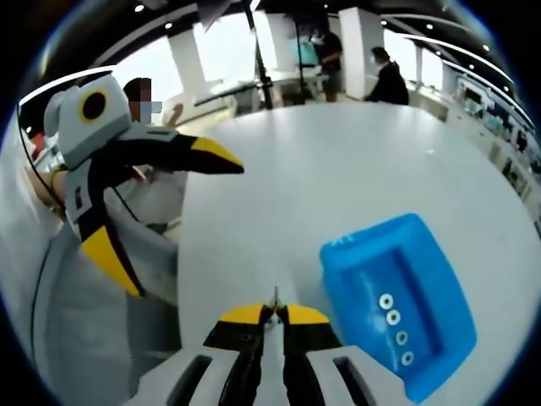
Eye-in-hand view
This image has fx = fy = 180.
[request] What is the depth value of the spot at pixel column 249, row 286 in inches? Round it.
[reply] 7
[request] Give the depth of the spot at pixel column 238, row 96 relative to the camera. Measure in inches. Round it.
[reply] 65
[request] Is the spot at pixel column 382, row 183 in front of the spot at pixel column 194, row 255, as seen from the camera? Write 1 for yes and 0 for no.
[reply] 0
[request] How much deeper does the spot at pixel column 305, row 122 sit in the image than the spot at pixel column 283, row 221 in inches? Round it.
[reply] 9
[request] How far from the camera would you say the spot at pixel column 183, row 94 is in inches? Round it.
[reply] 112
